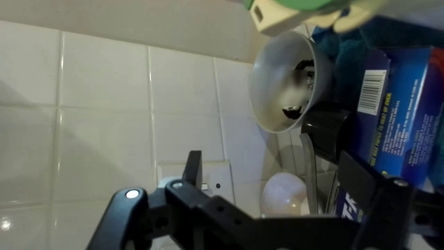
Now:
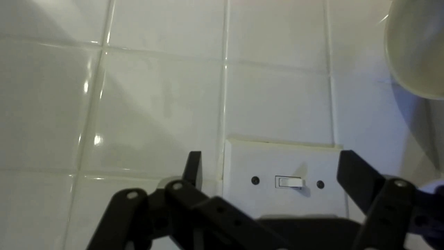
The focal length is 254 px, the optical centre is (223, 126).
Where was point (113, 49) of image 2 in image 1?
[66, 108]
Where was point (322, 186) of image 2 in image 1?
[219, 187]
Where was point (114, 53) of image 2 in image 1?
[67, 111]
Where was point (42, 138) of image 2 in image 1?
[16, 181]
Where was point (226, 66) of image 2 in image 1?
[152, 114]
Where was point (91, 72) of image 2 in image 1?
[50, 127]
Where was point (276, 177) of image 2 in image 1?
hidden
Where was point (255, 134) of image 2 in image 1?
[175, 159]
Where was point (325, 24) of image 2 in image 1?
[215, 82]
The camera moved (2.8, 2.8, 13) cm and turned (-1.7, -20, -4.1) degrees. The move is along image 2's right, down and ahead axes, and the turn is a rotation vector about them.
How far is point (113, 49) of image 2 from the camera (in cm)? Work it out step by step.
Match in image 1: (66, 108)
Lens distortion: small
Corrected for the turn = (66, 108) rotated by (1.7, 20, 4.1) degrees = (172, 96)
Disparity in x = 172 − 113 = 59 px
Pixels from centre = 172 − 223 = -51 px
Depth = (focal length × move right − pixels from centre × move ahead) / disparity = (254 × 2.8 − (-51) × 13) / 59 = (711.2 − (-663)) / 59 = 1374.2 / 59 = 23.3 cm
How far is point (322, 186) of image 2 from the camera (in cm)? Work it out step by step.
Match in image 1: (219, 187)
Lens distortion: small
Corrected for the turn = (219, 187) rotated by (1.7, 20, 4.1) degrees = (306, 185)
Disparity in x = 306 − 322 = -16 px
Pixels from centre = 306 − 223 = 83 px
Depth = (focal length × move right − pixels from centre × move ahead) / disparity = (254 × 2.8 − 83 × 13) / (-16) = (711.2 − 1079) / (-16) = -367.8 / (-16) = 23.0 cm
